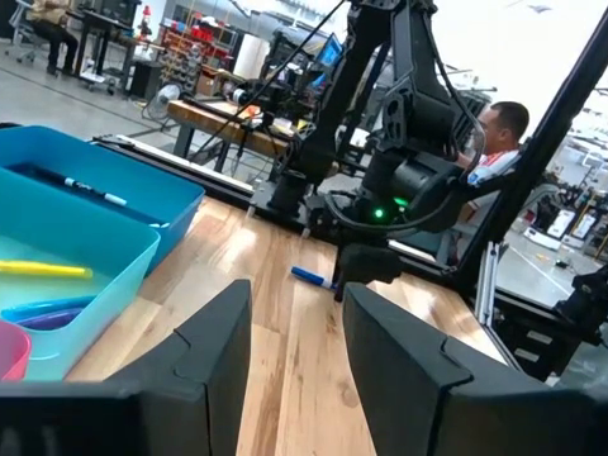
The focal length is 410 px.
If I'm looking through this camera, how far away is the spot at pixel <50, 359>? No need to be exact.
That's 24 centimetres.
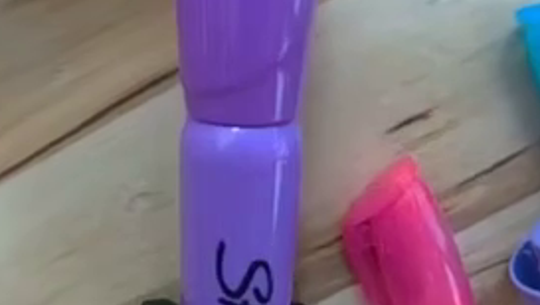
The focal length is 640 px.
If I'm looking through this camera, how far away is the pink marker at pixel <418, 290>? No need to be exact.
That's 8 centimetres.
